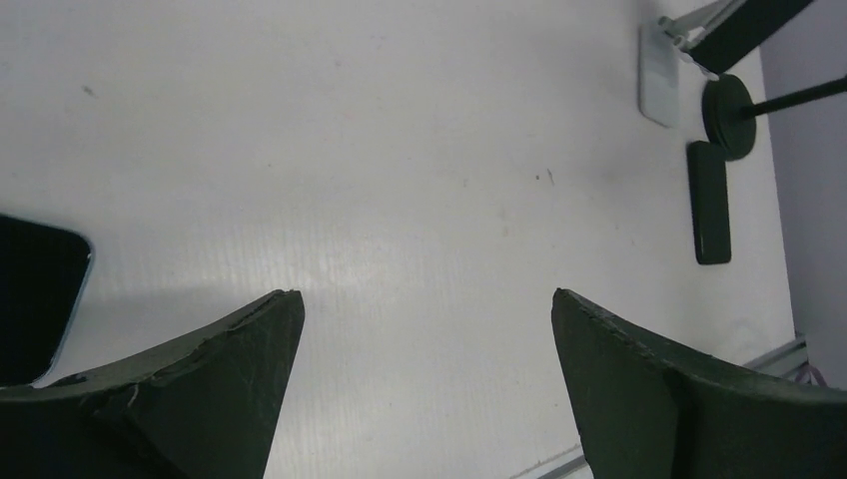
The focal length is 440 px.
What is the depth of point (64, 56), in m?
0.20
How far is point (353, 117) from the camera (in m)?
0.28
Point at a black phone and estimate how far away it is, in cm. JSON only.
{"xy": [45, 251], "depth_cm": 19.0}
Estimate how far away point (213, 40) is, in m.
0.24
